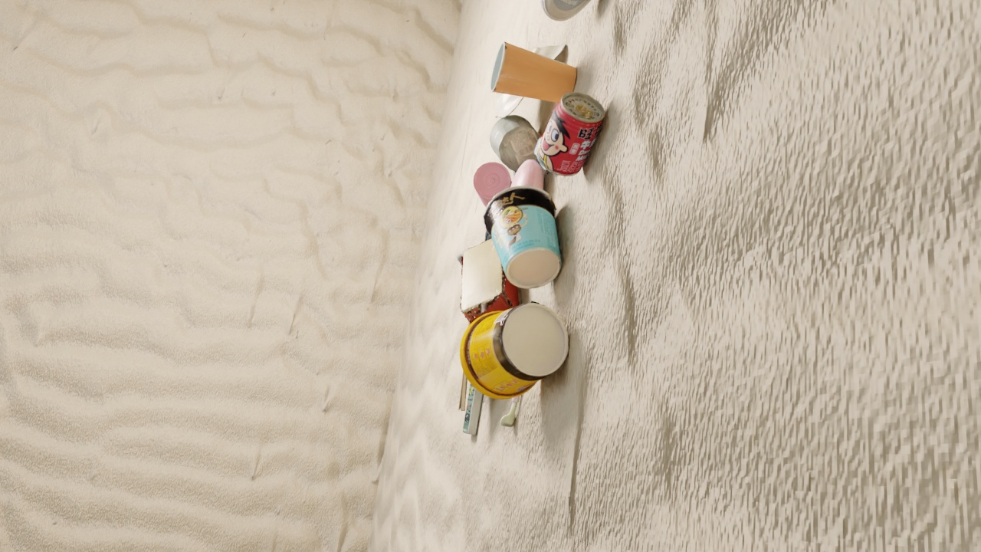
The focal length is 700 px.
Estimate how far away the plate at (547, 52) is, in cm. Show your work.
Edge pixels: (565, 44), (495, 115)
Physical size ≈ 17.8 cm
Apparent size = √((565 - 495)² + (115 - 44)²) = 100 px
Distance from the camera = focal length · physical size / apparent size = 700 · 17.8 / 100 = 124.6 cm
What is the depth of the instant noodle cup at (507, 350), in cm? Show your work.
Edge pixels: (459, 350), (568, 350)
Physical size ≈ 14.0 cm
Apparent size = 568 - 459 = 109 px
Distance from the camera = focal length · physical size / apparent size = 700 · 14.0 / 109 = 89.9 cm
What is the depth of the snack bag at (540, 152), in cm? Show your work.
Edge pixels: (541, 136), (546, 171)
Physical size ≈ 5.8 cm
Apparent size = √((546 - 541)² + (171 - 136)²) = 35 px
Distance from the camera = focal length · physical size / apparent size = 700 · 5.8 / 35 = 116.0 cm
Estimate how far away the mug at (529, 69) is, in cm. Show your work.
Edge pixels: (493, 67), (574, 89)
Physical size ≈ 13.1 cm
Apparent size = √((574 - 493)² + (89 - 67)²) = 84 px
Distance from the camera = focal length · physical size / apparent size = 700 · 13.1 / 84 = 109.2 cm
